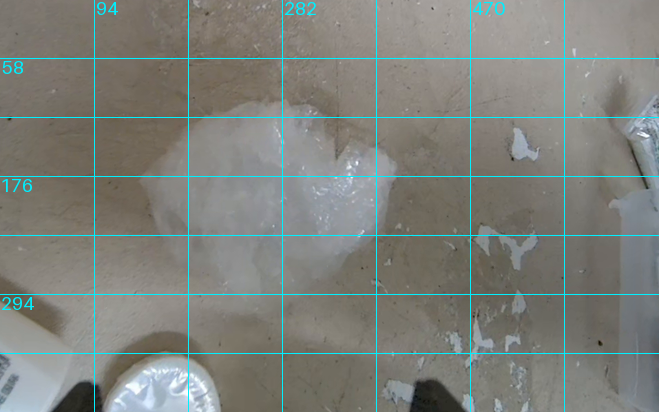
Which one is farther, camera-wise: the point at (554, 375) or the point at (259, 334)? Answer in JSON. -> {"value": "point at (554, 375)"}
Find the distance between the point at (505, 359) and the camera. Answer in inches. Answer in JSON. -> {"value_in": 12.5}
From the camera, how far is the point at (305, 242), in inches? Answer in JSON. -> {"value_in": 9.0}
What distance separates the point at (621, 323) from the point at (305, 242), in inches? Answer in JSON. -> {"value_in": 11.2}
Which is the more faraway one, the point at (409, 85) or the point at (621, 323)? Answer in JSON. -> {"value": "point at (621, 323)"}
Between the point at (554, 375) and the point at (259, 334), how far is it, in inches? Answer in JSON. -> {"value_in": 9.0}
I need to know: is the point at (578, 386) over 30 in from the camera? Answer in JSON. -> {"value": false}
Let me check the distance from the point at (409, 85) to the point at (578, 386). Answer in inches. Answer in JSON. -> {"value_in": 9.2}
